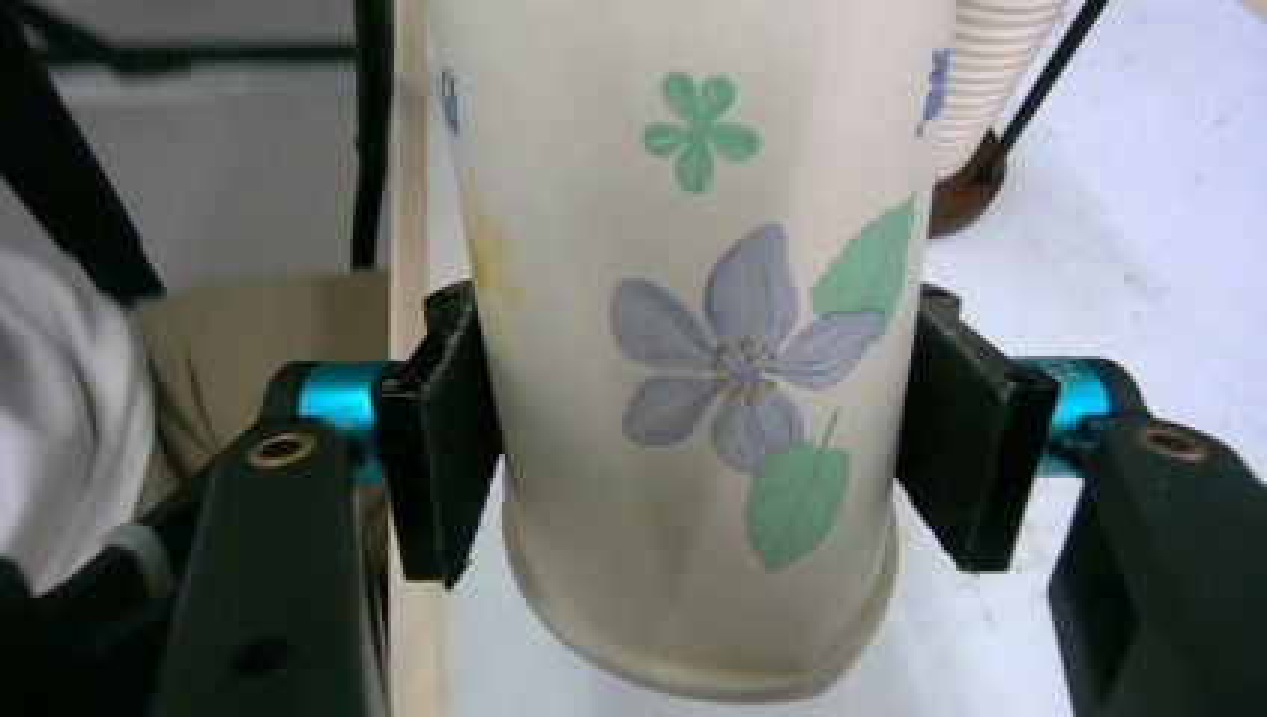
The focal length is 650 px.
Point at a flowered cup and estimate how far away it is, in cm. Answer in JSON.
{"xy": [697, 138], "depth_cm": 6.4}
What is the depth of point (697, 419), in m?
0.077
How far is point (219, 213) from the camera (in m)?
1.114
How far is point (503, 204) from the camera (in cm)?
7.2
